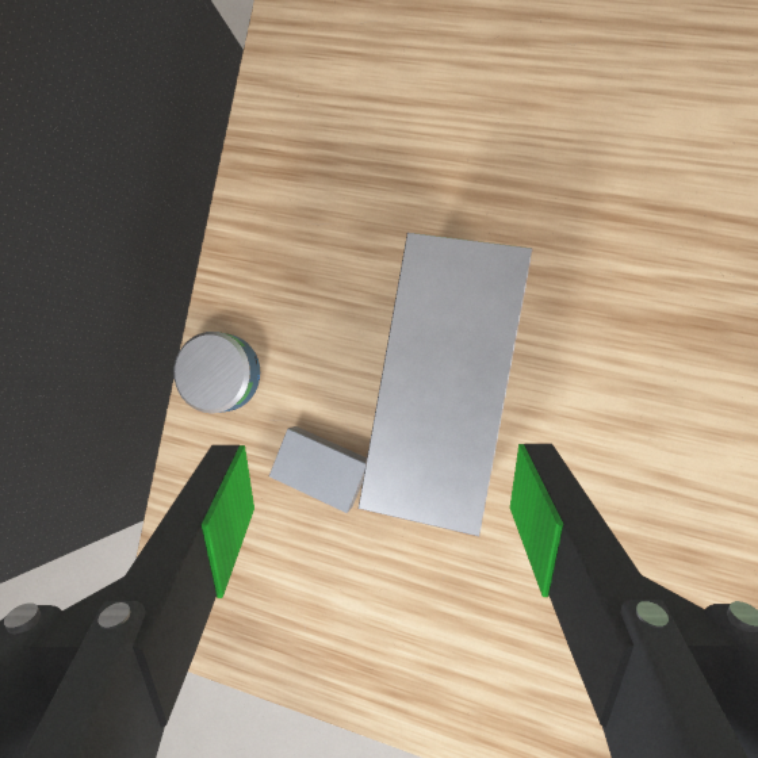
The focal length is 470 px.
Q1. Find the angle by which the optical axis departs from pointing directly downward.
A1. 10°

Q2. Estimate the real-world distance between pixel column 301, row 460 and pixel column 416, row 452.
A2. 17 centimeters

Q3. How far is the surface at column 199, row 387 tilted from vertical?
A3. 90°

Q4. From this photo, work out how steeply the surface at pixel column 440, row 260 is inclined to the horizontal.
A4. 0°

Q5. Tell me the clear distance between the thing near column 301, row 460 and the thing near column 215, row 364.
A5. 6 centimeters

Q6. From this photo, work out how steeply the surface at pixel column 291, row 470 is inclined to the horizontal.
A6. 0°

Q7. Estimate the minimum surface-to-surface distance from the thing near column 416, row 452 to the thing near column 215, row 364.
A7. 15 centimeters

